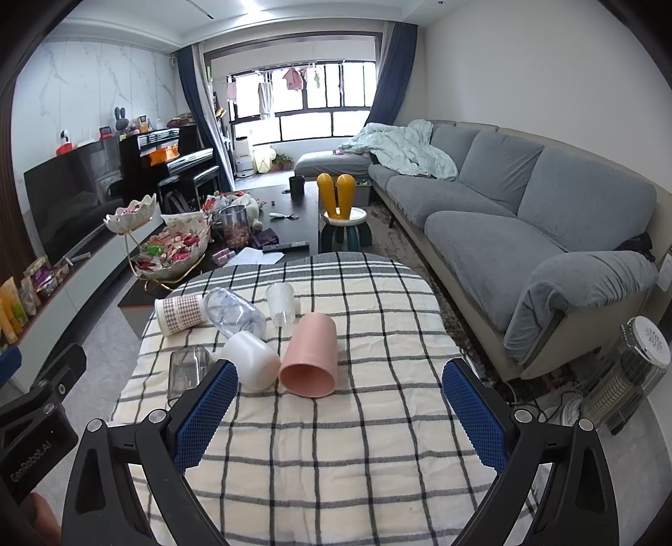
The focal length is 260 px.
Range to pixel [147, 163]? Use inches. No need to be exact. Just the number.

68

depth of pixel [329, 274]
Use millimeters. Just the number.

555

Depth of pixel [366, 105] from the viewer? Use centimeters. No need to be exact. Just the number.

368

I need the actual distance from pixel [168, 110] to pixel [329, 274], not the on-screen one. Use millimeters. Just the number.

3551

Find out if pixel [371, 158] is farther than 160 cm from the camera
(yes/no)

yes

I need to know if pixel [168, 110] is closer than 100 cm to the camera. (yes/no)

no

